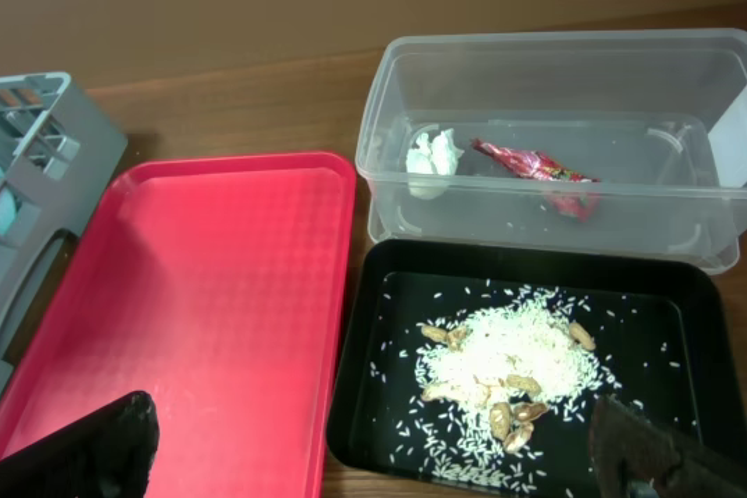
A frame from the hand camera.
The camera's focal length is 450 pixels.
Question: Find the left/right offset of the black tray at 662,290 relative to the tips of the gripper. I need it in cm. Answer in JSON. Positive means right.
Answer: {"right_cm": 23.1}

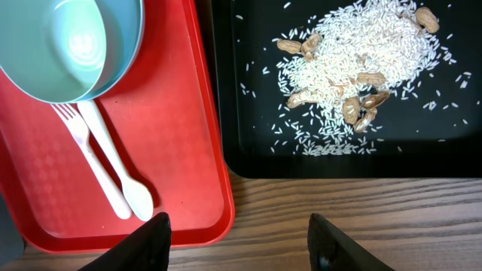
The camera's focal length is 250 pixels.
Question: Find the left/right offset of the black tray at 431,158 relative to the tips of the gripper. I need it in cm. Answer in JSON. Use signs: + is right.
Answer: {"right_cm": 18.5}

